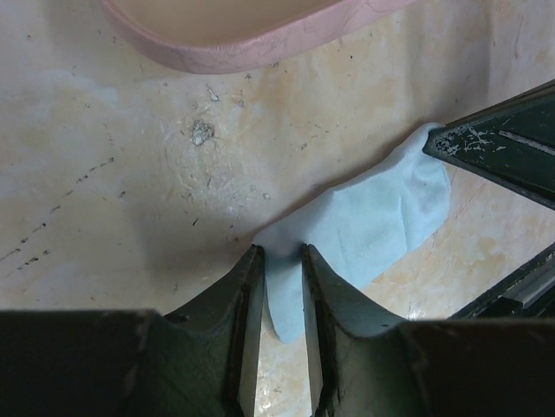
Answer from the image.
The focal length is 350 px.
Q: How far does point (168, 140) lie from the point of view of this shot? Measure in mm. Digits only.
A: 124
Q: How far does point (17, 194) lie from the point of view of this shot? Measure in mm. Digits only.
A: 103
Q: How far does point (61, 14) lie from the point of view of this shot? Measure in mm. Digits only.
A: 101
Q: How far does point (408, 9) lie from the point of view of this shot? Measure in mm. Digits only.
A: 173
